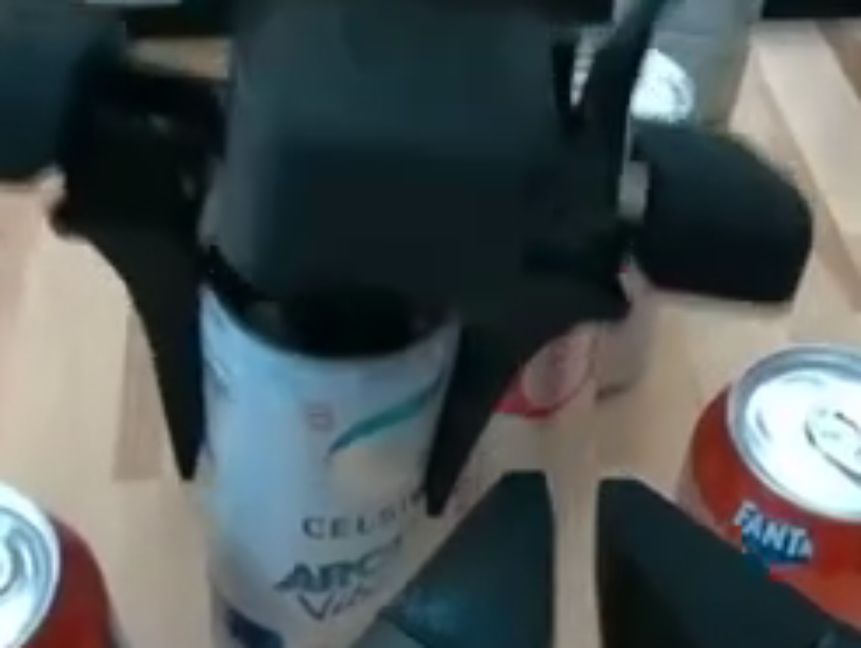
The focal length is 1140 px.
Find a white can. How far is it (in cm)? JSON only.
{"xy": [316, 422], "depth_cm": 22.6}
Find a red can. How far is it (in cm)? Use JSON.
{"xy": [817, 474], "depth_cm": 26.9}
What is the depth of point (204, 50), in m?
0.58
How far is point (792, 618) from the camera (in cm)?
7.5
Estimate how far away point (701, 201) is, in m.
0.23
